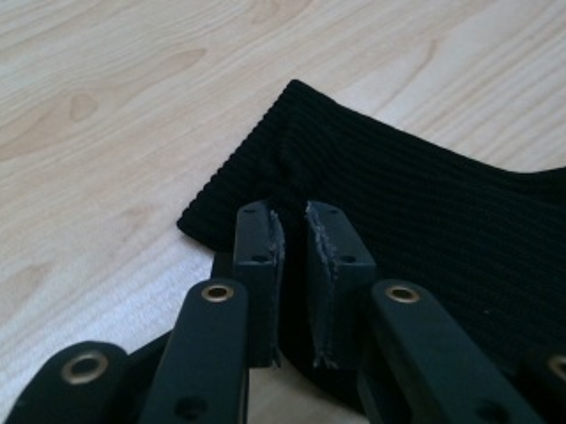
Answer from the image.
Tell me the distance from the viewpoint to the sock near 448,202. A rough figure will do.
roughly 0.11 m

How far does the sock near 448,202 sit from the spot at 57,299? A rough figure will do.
roughly 0.12 m

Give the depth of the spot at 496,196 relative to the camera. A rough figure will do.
roughly 0.11 m

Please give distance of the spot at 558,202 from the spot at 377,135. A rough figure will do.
roughly 0.05 m

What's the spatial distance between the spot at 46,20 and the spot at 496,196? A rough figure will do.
roughly 0.20 m

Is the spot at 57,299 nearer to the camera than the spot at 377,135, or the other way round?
the spot at 57,299

